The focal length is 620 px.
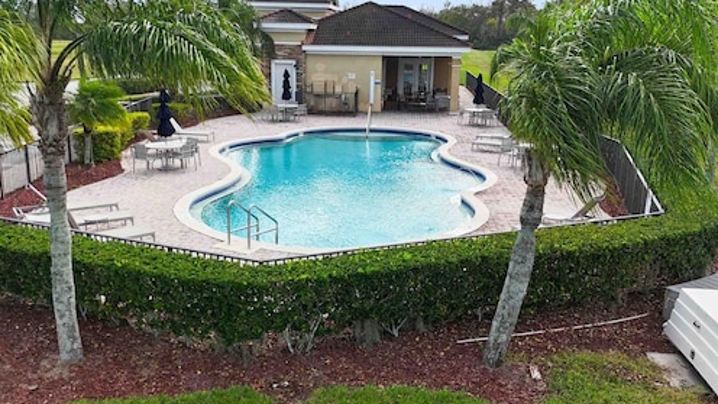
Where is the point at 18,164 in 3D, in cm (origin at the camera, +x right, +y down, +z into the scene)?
(-812, -90, 1471)

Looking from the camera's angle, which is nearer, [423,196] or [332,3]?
[423,196]

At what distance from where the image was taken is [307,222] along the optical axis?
44.5 ft

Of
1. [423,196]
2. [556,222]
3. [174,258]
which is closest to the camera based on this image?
[174,258]

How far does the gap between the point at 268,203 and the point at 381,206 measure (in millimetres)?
2740

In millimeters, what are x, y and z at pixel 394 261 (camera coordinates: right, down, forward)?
(416, 695, 7257)

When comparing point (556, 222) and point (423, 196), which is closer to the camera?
point (556, 222)

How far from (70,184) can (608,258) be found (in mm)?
12628

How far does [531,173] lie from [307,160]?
1459cm

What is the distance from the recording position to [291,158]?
20.7 metres

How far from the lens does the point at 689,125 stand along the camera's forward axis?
17.8ft

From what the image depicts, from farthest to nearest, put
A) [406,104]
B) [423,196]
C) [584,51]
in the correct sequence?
[406,104] → [423,196] → [584,51]

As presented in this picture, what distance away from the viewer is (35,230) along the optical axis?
26.7ft

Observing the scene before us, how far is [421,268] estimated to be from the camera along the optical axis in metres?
7.21

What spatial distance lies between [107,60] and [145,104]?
63.8 feet

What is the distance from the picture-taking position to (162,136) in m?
18.2

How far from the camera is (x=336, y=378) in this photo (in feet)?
21.7

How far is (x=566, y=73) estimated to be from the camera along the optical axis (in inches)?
222

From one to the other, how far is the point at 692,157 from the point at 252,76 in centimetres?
415

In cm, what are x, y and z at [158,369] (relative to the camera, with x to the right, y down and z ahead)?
(-216, 181, 668)

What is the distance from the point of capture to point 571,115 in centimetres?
569

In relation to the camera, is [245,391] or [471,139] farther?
[471,139]

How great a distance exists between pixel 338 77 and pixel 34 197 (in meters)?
16.1
